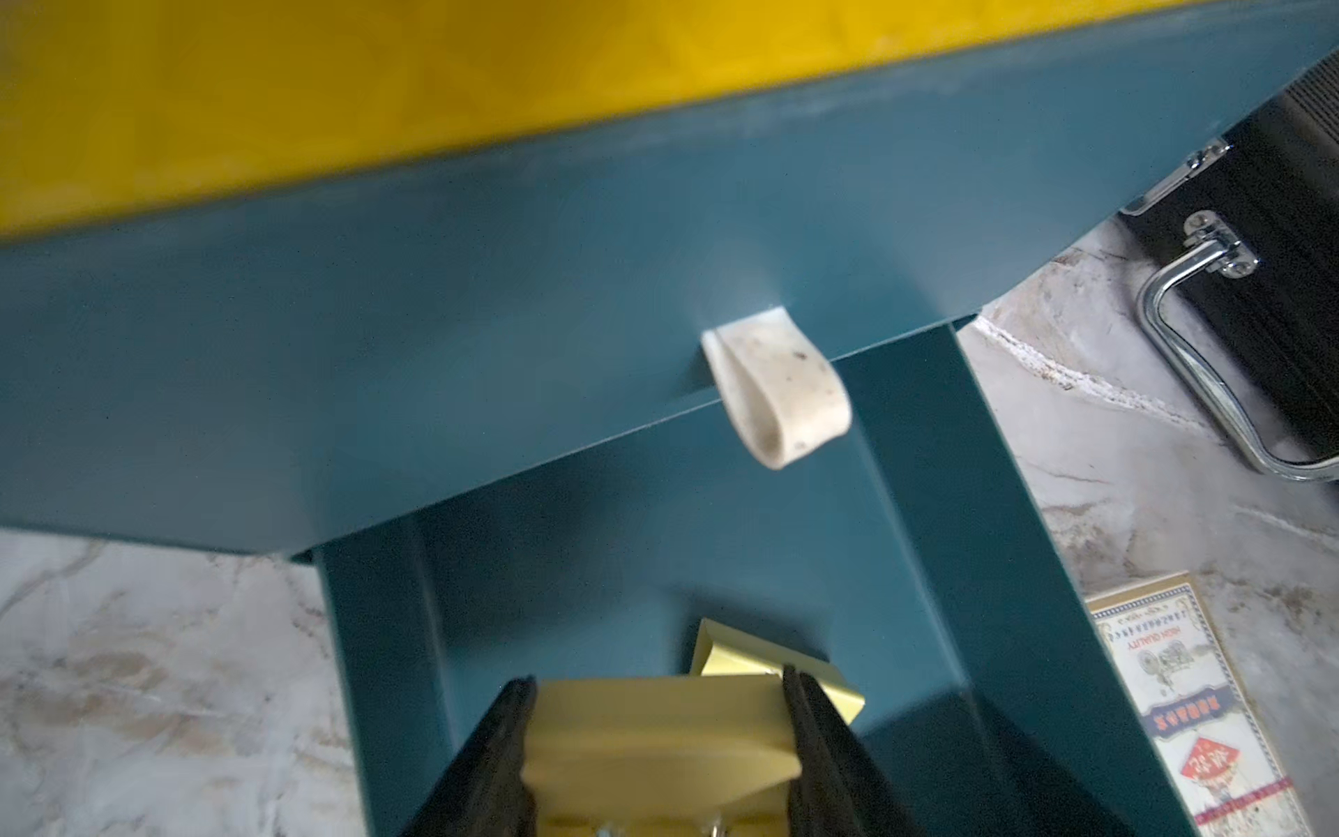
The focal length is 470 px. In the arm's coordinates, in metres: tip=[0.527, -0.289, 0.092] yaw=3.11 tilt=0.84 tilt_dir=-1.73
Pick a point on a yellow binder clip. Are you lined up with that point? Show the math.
Yellow binder clip: pixel (651, 731)
Spot straight below the gripper: (661, 701)
Offset right in the image ≈ -0.004 m
Offset up in the image ≈ -0.002 m
Image right, in the arm's axes = (cos(yaw), sin(yaw)) = (cos(3.11), sin(3.11)) = (-1.000, 0.032)
Image up, in the arm's axes = (-sin(yaw), cos(yaw)) = (-0.032, -1.000)
Move = offset right × image right + offset up × image up = -0.004 × (-1.000, 0.032) + (-0.002) × (-0.032, -1.000) = (0.004, 0.002) m
New position = tip + move = (0.527, -0.289) + (0.004, 0.002) = (0.531, -0.287) m
Distance to move = √(0.004² + 0.002²) = 0.004 m
Lined up (within 0.02 m)? 0.004 < 0.02, so yes
